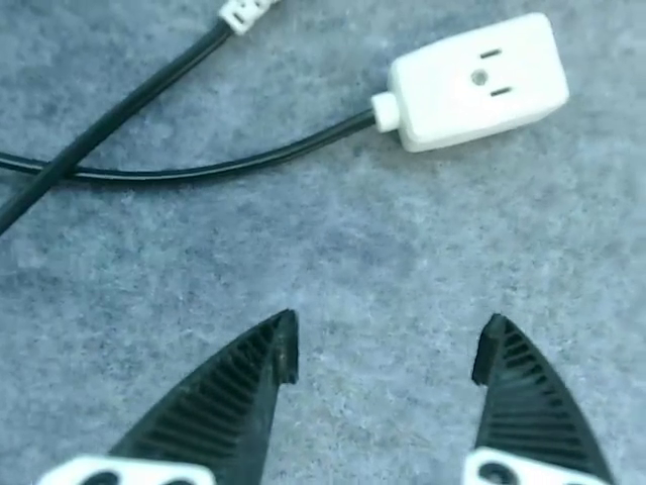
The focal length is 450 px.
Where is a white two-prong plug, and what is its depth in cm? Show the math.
Pixel: (478, 83)
Opposite edges: (374, 114), (559, 60)
Apparent size = √((559 − 374)² + (114 − 60)²) = 193 px
Real size ≈ 5.6 cm
Distance from the camera = focal length × real size ÷ apparent size = 450 × 5.6 ÷ 193 = 13.1 cm
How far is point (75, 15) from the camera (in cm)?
14.6
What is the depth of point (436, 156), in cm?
15.3
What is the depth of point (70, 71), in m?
0.15
